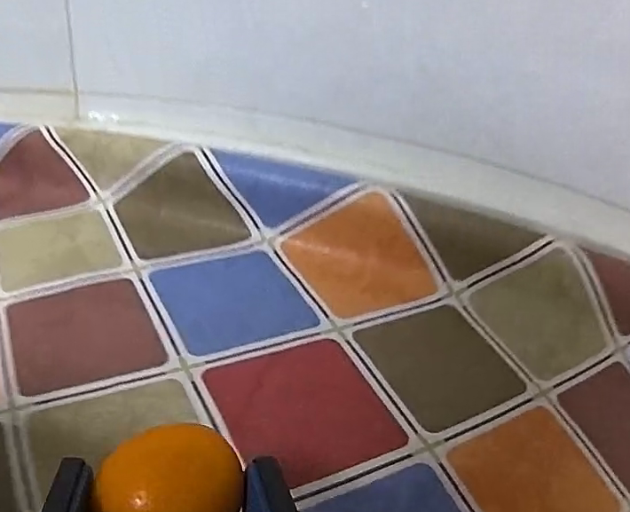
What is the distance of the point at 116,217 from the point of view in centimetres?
31.9

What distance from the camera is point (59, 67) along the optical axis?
12.75 inches

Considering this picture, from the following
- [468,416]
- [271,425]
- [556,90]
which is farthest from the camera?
[556,90]

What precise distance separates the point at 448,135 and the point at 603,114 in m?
0.096

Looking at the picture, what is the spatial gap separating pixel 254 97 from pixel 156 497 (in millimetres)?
263

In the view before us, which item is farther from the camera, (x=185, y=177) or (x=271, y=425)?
(x=185, y=177)

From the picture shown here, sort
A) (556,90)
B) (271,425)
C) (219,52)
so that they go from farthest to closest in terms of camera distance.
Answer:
(219,52) → (556,90) → (271,425)

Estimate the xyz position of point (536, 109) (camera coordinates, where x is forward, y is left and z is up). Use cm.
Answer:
(28.6, -12.9, 8.3)

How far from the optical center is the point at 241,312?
26.5cm

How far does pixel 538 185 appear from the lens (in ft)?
1.009

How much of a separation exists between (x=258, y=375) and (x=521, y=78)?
0.695ft

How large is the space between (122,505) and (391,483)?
13.0 cm

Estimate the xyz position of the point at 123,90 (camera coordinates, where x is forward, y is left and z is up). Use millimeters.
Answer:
(327, 117, 109)

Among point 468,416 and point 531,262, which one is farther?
point 531,262

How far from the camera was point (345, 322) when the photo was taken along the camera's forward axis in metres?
0.271

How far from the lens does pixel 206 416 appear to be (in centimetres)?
21.0

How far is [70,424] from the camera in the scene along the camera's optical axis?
194 mm

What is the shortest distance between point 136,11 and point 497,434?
299 mm

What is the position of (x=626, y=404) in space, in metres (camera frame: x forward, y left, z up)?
(0.255, -0.174, -0.070)

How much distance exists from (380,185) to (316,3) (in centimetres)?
10.6

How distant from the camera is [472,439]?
8.75 inches

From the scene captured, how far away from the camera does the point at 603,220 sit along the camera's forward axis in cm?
30.3

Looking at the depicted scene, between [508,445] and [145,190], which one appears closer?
[508,445]
